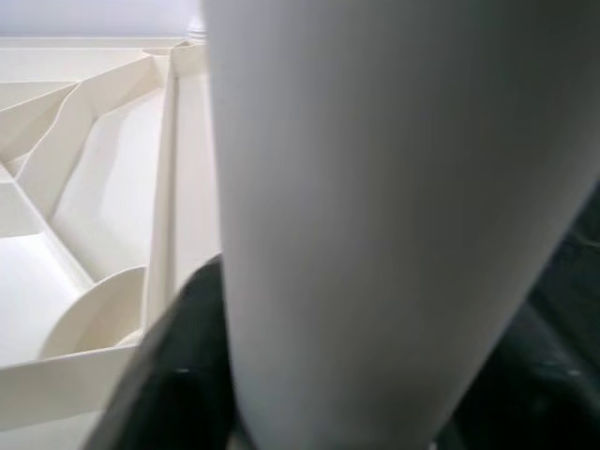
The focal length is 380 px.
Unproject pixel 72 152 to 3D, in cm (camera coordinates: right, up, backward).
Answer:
(-16.0, 4.8, -26.4)

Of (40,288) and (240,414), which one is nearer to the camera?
(240,414)

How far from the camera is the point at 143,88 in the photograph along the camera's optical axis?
0.375 metres

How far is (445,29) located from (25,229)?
0.731 ft

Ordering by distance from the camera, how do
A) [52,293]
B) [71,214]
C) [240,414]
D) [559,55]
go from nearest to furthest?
[559,55]
[240,414]
[52,293]
[71,214]

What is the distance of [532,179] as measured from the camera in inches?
1.79

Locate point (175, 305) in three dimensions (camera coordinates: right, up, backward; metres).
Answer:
(-0.022, -0.015, -0.066)

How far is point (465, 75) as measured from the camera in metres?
0.039

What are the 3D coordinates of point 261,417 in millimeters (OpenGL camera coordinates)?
(-6, -32, -61)

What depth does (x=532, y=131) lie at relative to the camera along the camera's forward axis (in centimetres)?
4.2

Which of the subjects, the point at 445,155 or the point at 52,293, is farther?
the point at 52,293

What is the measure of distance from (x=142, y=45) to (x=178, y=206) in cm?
33.4

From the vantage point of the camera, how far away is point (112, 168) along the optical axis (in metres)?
0.262

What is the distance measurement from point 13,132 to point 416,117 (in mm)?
319

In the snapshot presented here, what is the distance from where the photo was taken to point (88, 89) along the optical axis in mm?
322

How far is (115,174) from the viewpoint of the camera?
25.6 centimetres

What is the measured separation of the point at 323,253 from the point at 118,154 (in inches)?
10.76

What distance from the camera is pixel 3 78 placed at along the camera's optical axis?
1.185ft

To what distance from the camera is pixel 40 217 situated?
0.193 metres

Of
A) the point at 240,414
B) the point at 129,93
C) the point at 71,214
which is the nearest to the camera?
the point at 240,414

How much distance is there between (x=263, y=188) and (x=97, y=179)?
237 mm

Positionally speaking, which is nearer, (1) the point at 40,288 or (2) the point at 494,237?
(2) the point at 494,237

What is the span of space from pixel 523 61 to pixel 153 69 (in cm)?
42.5
